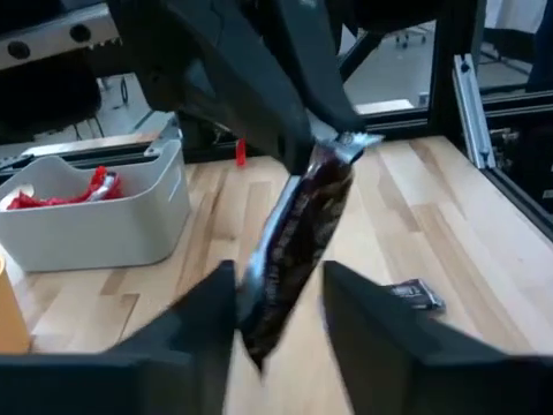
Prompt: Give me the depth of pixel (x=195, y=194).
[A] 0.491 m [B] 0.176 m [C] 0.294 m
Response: A

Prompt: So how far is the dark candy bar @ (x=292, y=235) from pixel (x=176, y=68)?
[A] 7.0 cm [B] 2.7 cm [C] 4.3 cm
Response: A

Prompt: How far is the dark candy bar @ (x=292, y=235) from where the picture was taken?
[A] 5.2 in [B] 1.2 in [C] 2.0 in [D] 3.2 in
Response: D

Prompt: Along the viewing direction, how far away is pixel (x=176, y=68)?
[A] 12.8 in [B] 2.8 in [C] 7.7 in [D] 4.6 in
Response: D

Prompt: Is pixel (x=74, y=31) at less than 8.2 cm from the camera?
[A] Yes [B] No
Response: B

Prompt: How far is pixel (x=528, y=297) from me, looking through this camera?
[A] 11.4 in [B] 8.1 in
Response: A

